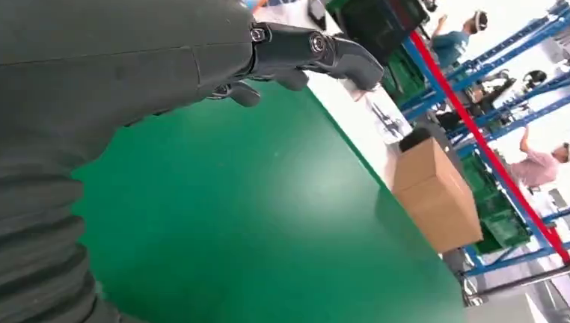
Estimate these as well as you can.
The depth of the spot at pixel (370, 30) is 1.715m.
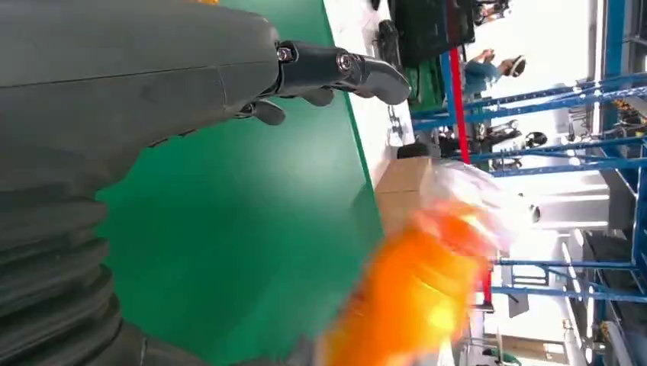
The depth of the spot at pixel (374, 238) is 0.790m.
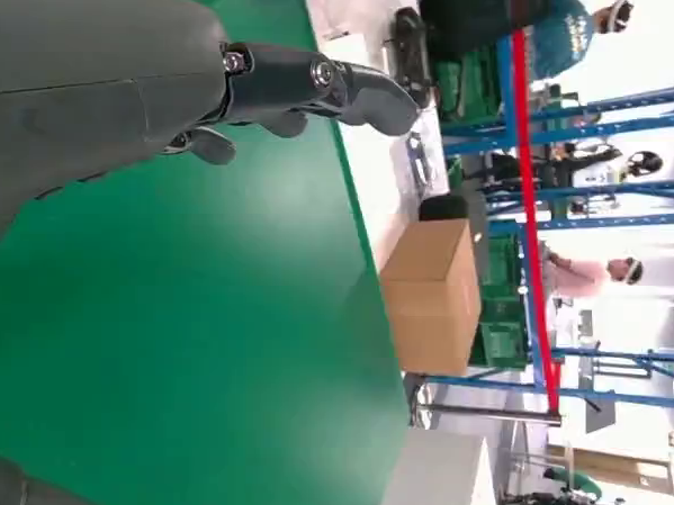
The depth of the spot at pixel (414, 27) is 0.872m.
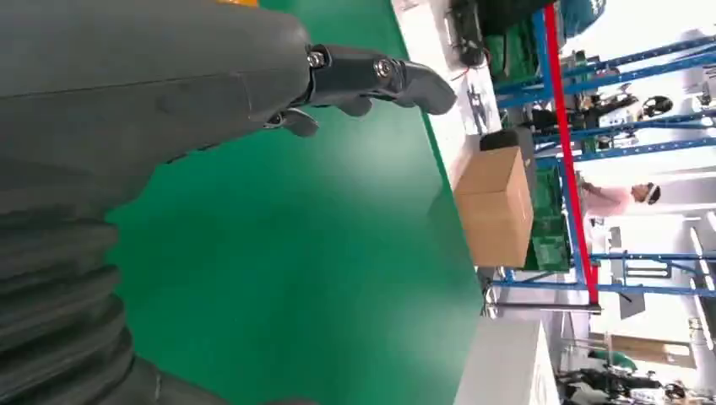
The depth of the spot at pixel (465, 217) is 0.806m.
